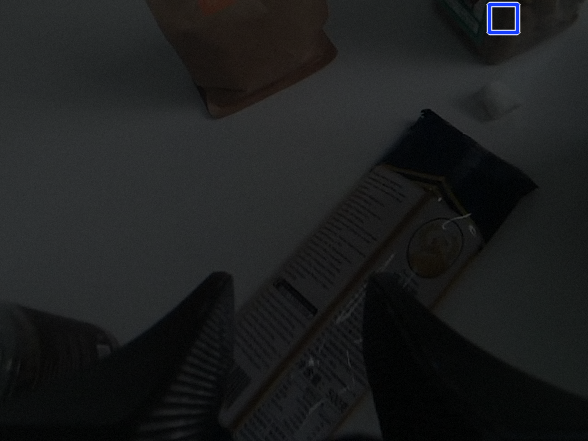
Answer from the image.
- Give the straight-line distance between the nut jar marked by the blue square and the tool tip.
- 12.4 in
